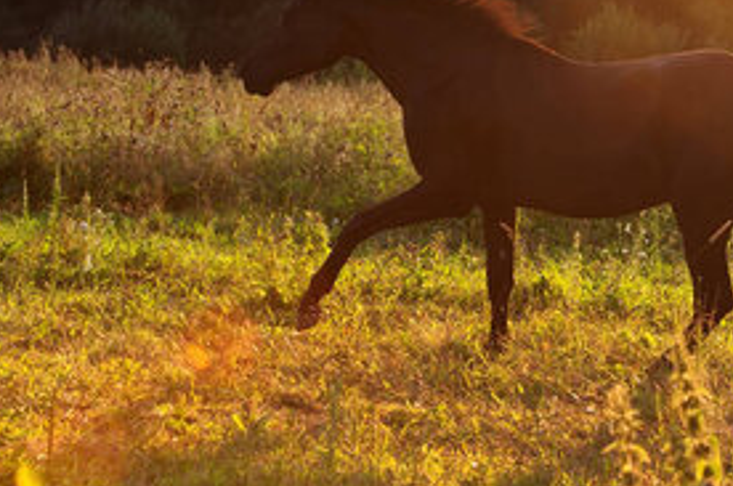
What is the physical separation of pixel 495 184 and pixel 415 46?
86 cm

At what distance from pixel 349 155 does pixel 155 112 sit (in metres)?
2.26

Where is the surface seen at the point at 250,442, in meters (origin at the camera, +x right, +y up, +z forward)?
(-0.48, -0.82, 5.29)

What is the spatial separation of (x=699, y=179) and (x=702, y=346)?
0.99 m

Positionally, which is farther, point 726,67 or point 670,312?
point 670,312

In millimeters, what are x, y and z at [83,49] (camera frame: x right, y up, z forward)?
(-8018, 5523, 35801)

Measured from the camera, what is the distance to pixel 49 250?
866cm

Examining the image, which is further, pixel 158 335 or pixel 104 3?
pixel 104 3

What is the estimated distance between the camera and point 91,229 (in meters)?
9.37

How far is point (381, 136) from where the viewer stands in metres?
12.8

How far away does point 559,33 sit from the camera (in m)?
37.6

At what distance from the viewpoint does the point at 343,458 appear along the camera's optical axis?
5.10m

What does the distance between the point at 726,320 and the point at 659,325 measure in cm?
49

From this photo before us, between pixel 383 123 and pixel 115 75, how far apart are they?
4.31 meters

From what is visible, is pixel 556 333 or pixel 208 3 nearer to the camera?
pixel 556 333

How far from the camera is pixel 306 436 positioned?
212 inches

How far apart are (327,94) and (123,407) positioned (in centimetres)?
1074

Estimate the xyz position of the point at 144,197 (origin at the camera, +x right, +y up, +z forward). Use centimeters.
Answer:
(-195, 40, 1116)

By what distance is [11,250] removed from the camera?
28.3ft

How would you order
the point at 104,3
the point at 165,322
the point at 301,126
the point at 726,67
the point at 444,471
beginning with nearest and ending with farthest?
the point at 444,471, the point at 726,67, the point at 165,322, the point at 301,126, the point at 104,3

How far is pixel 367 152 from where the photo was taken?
40.1ft

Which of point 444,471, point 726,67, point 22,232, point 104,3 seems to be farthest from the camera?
point 104,3

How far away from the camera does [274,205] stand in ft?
37.5
